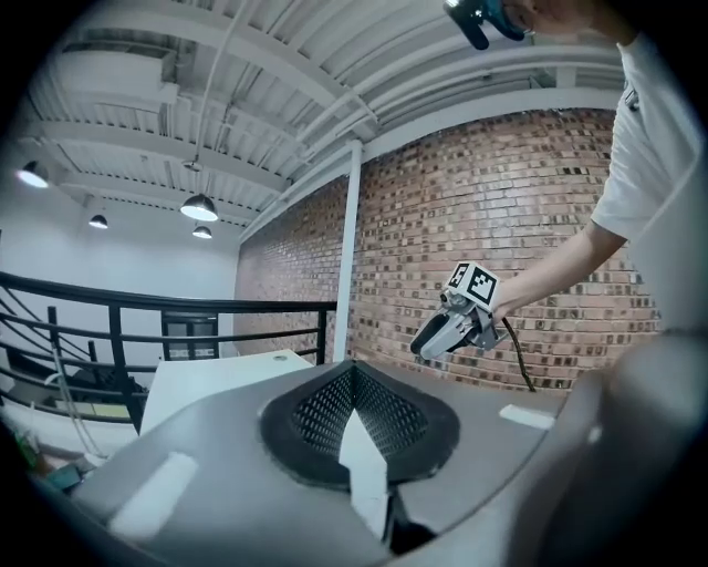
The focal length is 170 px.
straight-line distance the spot at pixel x=506, y=228 to the spot at pixel x=423, y=315 (mm): 712
the spot at pixel x=506, y=228 range from camera (mm): 714
the spot at pixel x=493, y=212 ↔ the spot at pixel x=445, y=274 distance (mm): 474
the spot at pixel x=469, y=280 depth (from camera) (mm): 237
distance from the spot at pixel x=295, y=287 to the spot at pixel x=425, y=284 (mm): 1600
depth at the spot at pixel x=493, y=212 (mm): 758
